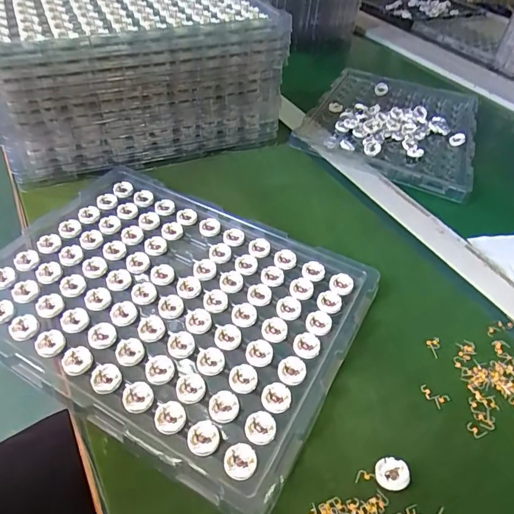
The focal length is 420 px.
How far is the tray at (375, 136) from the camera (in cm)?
70.5
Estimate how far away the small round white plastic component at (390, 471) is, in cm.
30.3
